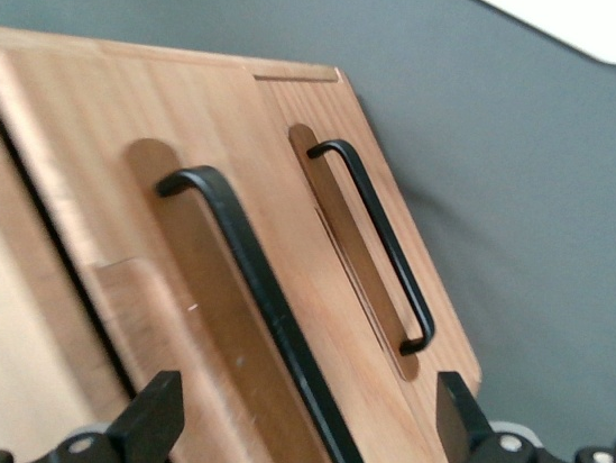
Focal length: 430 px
Q1. please estimate depth for the top drawer at (209, 333)
A1. That's 0.187 metres.

Q2. Estimate depth: point (392, 21).
A2. Around 0.380 metres.

Q3. Can you tell if point (278, 298) is more than 0.36 metres away from the camera?
A3. no

Q4. Which is the closer of the two, point (352, 387) or point (364, 219)?
A4. Should be point (352, 387).

